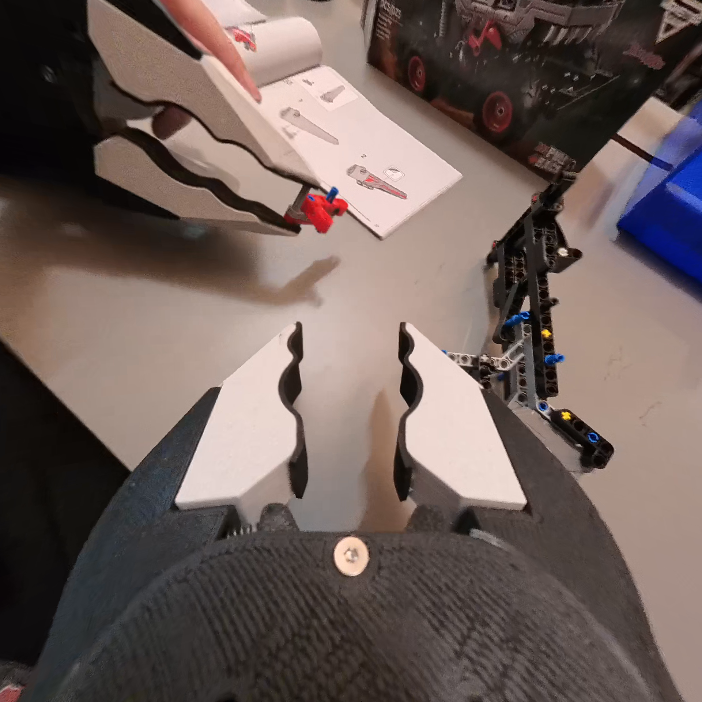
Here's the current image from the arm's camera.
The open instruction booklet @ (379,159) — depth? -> I'd say 0.273 meters.
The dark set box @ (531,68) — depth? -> I'd say 0.258 meters.
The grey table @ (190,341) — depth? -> I'd say 0.180 meters.
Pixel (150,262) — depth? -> I'd say 0.195 meters.
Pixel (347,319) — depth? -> I'd say 0.205 meters.
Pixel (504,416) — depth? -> I'd say 0.082 meters.
